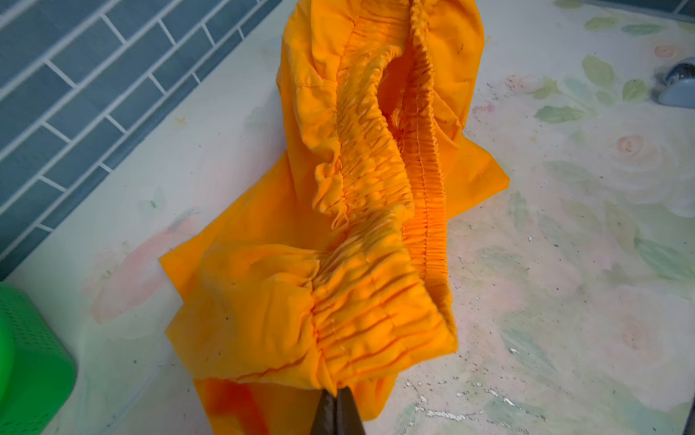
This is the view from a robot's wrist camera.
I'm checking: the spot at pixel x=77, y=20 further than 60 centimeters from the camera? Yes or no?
No
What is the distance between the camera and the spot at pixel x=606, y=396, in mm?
Close to 230 millimeters.
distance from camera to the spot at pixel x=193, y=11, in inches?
I'd estimate 18 inches.
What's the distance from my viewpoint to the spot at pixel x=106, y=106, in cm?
I'd estimate 41 centimeters.
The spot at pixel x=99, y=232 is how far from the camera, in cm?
Estimated at 38 centimeters.
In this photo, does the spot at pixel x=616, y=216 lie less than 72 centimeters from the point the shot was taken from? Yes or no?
Yes
